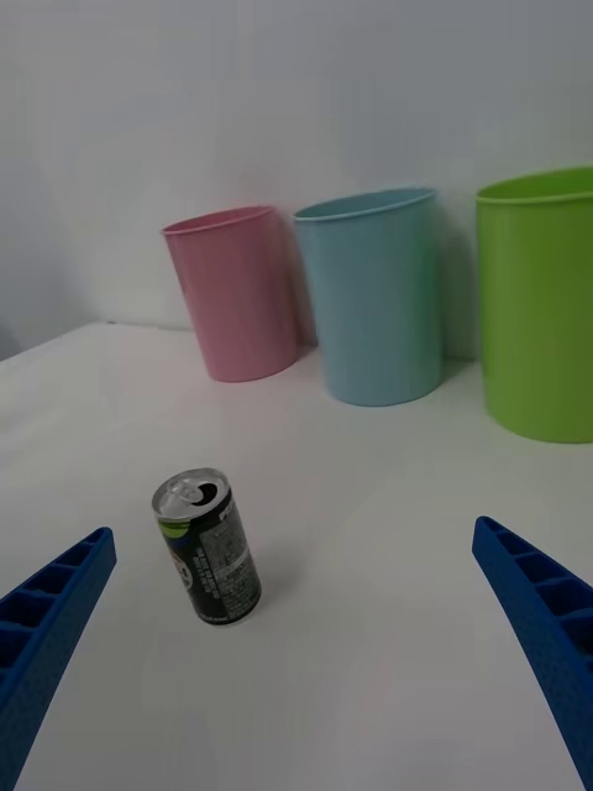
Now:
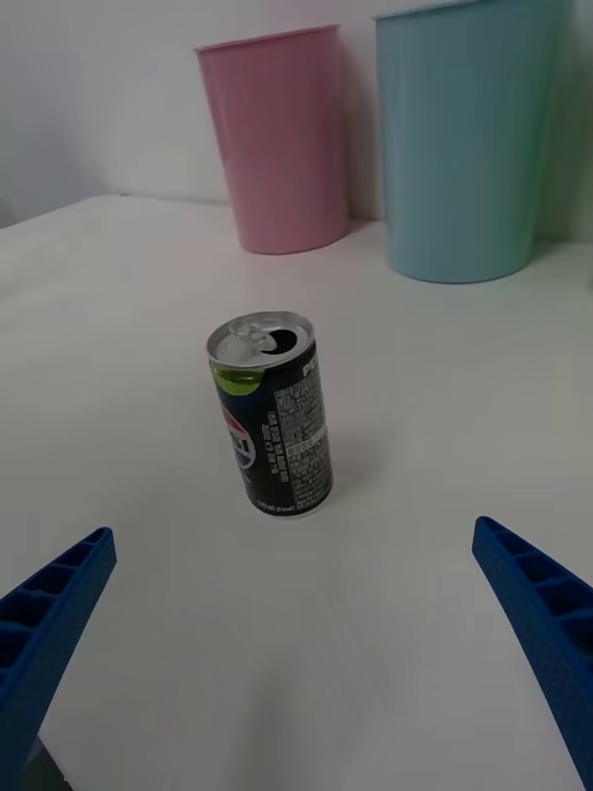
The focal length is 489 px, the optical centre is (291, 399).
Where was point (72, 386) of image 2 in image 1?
[59, 515]
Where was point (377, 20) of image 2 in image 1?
[292, 220]
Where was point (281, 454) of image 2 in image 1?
[210, 577]
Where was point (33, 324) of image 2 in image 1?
[28, 456]
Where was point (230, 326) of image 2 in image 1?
[167, 485]
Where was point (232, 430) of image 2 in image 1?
[175, 561]
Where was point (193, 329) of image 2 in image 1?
[162, 457]
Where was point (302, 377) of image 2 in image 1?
[219, 521]
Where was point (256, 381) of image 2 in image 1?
[186, 527]
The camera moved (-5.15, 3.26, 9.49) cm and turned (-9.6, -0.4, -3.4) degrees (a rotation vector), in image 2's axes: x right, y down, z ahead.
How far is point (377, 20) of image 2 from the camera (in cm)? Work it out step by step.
Same point in image 1: (292, 220)
Lens distortion: too large to triangulate
Depth ≈ 39.6 cm
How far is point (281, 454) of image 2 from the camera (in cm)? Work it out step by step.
Same point in image 1: (210, 577)
Lens distortion: small
With the camera's turn undone = (210, 577) rotated by (9.6, 0.4, 3.4) degrees = (209, 484)
Parallax in x = 209 − 281 = -72 px
Pixels from centre = 209 − 291 = -82 px
Depth = (focal length × move right − pixels from centre × move ahead) / parallax = (489 × (-5.15) − (-82) × 9.49) / (-72) = (-2518.35 − (-778.18)) / (-72) = -1740.17 / (-72) = 24.2 cm
